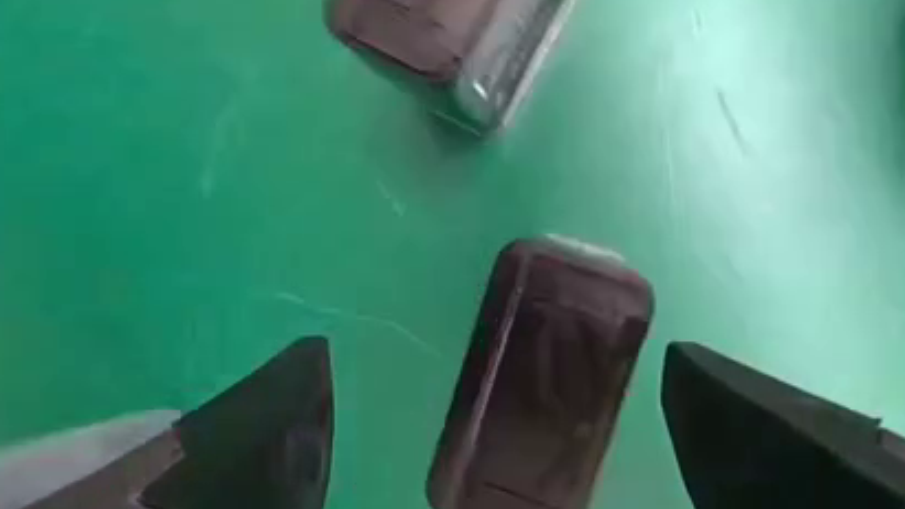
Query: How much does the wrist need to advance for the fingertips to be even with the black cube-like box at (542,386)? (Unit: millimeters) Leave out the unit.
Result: 20
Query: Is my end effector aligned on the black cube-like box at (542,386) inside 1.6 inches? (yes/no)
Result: Yes
